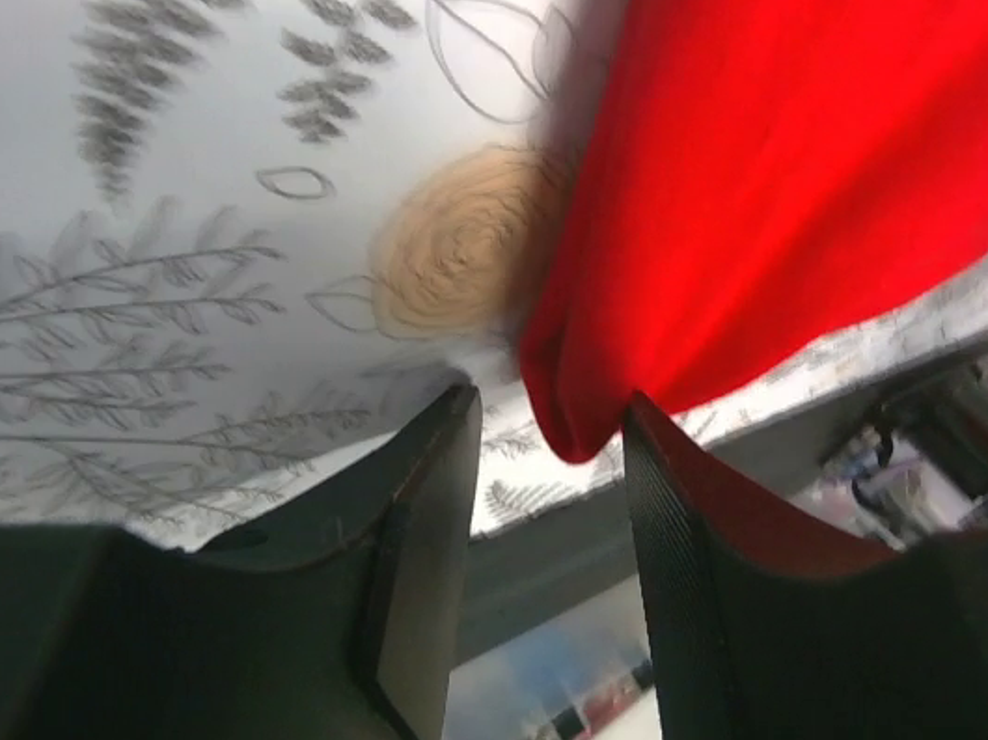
Estimate how far the red cloth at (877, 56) sits to the left or right of the gripper tips. Answer in a sentence.
Answer: The left/right displacement of the red cloth relative to the tool tip is 0.060m to the right.
Along the gripper's pointing direction, would the red cloth lie beyond a 0.05m advance?
Answer: No
